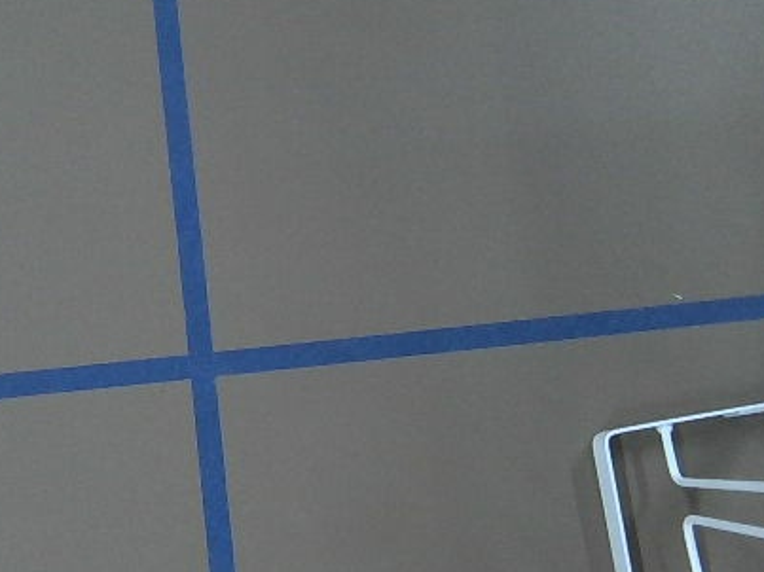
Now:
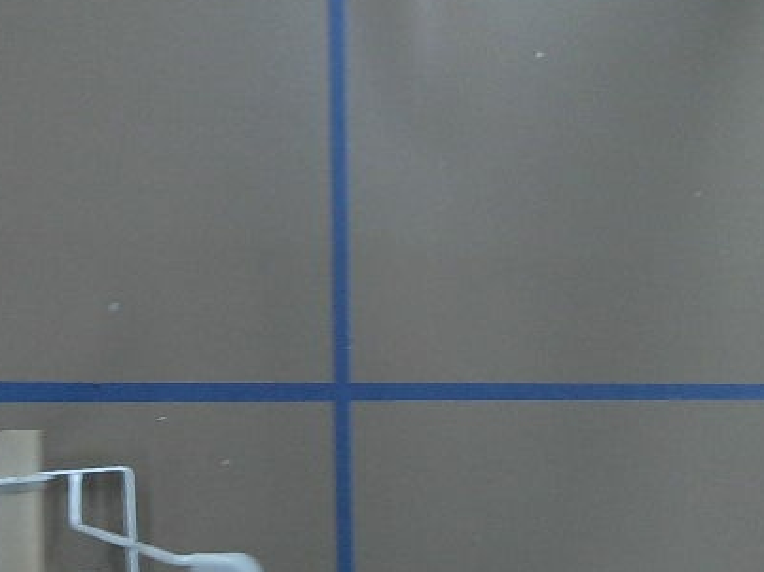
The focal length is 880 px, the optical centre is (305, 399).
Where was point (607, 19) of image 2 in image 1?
out of view
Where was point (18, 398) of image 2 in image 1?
[761, 314]
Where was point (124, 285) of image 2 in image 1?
out of view
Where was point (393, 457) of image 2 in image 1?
out of view
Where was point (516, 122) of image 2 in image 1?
out of view
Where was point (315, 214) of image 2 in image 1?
out of view
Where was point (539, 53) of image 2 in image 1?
out of view
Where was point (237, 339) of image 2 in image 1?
out of view
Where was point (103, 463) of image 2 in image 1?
out of view
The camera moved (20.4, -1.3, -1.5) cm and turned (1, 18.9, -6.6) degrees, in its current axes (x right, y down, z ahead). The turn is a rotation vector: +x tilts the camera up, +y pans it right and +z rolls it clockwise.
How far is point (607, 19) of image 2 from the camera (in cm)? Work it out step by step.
In image 1: out of view, so can't triangulate
Depth by eye ~ 59.1 cm
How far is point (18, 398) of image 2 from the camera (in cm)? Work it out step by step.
In image 1: (761, 314)
Lens distortion: small
With the camera's turn undone = (761, 314) rotated by (-1, -18.9, 6.6) degrees = (442, 369)
Parallax in x = 442 - 18 = 424 px
Pixels from centre = 442 - 305 = 137 px
Depth = (focal length * move right - pixels from centre * move ahead) / parallax = (880 * 20.4 - 137 * (-1.5)) / 424 = (17952 - (-205.5)) / 424 = 18157.5 / 424 = 42.8 cm
